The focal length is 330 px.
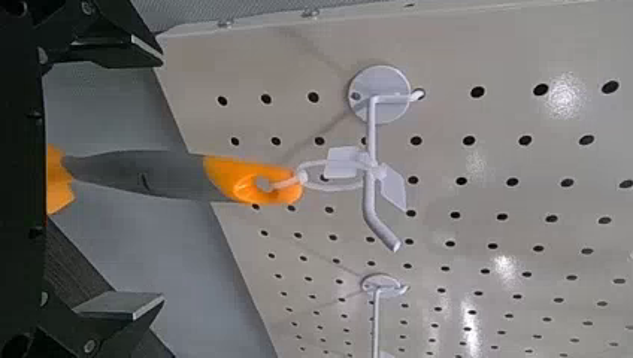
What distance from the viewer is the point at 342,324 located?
13.18 inches

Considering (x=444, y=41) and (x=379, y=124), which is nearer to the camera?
(x=444, y=41)

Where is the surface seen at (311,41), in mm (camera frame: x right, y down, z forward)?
(-4, -73, 165)

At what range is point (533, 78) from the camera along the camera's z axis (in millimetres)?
156

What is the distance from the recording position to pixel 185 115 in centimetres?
20.9

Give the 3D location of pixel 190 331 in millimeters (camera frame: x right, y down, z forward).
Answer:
(-205, 240, 516)

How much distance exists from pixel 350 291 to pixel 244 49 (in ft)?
0.726

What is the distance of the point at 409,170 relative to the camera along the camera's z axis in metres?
0.202

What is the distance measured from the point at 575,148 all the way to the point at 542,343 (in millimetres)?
213

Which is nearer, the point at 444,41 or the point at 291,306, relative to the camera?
the point at 444,41

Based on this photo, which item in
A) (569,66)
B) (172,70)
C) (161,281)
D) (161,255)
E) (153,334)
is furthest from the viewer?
(153,334)

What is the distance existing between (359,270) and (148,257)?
0.881 feet

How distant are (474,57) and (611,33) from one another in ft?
0.177

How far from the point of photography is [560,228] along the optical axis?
0.208 meters

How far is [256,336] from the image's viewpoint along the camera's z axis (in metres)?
0.477

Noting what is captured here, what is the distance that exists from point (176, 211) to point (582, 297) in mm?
356

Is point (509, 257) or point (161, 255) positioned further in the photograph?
point (161, 255)

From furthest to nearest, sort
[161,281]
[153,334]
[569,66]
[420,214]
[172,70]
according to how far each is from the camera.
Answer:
[153,334] > [161,281] > [420,214] > [172,70] > [569,66]

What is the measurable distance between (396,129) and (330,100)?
1.61 inches

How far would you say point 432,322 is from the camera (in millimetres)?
303

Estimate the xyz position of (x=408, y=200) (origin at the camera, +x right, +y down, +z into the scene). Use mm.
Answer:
(60, 12, 217)

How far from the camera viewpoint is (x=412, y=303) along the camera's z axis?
0.950ft

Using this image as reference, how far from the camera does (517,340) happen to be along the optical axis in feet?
0.973
